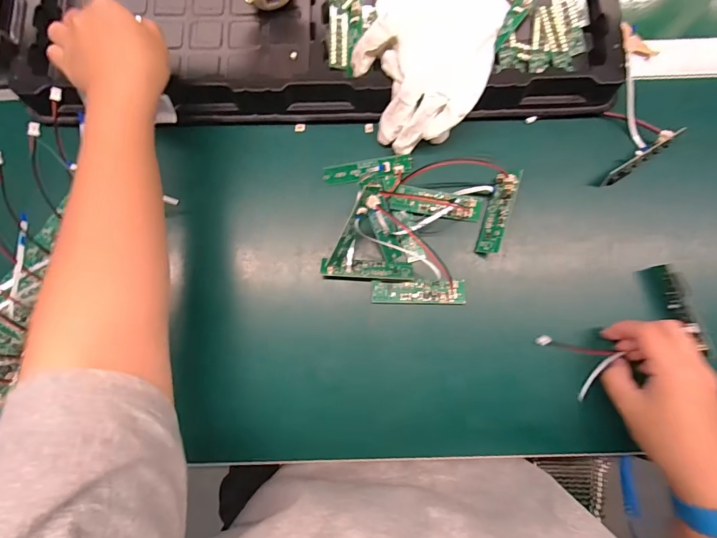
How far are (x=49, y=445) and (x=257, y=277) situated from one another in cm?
19.4

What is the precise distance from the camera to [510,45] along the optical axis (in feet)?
1.199

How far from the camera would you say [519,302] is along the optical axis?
1.141 ft

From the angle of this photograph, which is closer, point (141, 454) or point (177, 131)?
point (141, 454)

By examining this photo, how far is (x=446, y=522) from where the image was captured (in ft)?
0.834

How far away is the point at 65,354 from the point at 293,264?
182 millimetres

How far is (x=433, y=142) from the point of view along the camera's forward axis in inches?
14.43

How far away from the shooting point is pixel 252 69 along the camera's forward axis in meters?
0.375

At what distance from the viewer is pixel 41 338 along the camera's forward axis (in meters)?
0.221

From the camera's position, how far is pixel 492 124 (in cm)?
37.3

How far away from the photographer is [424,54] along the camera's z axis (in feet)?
1.104

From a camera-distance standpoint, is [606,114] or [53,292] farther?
[606,114]

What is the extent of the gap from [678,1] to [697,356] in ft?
3.512

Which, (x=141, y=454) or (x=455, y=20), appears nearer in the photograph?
(x=141, y=454)

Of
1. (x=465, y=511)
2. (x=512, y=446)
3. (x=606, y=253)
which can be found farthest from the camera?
(x=606, y=253)

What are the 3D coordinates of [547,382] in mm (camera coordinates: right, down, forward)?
(164, 99, 332)

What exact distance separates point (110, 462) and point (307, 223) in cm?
23.5

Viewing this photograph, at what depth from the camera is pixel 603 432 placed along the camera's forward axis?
31.1cm

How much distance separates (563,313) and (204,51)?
42.7 cm

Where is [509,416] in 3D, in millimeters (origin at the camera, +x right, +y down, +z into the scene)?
(127, 124, 323)

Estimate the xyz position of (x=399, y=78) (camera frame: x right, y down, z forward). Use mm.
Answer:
(36, -165, 333)

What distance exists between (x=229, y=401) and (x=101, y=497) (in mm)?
149

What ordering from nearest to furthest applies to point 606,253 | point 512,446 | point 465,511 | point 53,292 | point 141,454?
1. point 141,454
2. point 53,292
3. point 465,511
4. point 512,446
5. point 606,253
